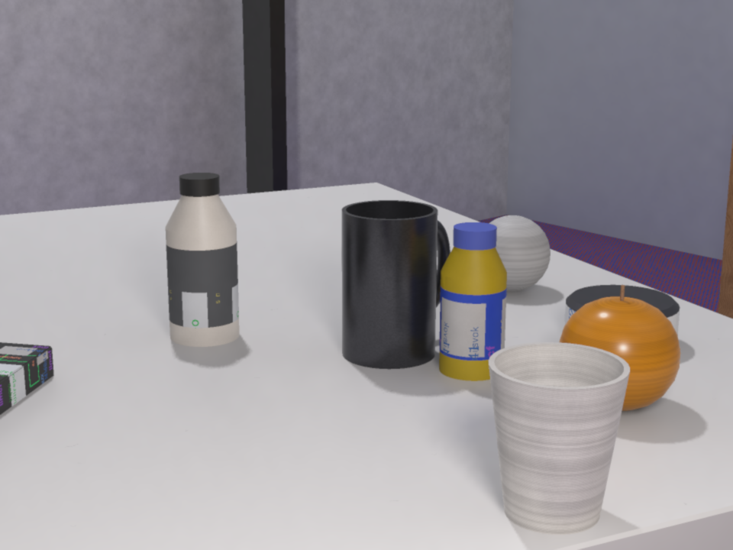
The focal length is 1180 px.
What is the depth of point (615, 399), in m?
0.582
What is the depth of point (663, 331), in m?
0.738
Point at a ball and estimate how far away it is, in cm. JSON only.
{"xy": [521, 250], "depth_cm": 100.0}
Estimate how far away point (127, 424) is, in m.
0.741
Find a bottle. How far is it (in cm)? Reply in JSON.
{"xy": [201, 265], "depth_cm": 87.2}
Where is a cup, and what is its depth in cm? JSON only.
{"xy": [556, 431], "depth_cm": 57.8}
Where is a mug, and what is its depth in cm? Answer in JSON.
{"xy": [391, 282], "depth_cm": 82.5}
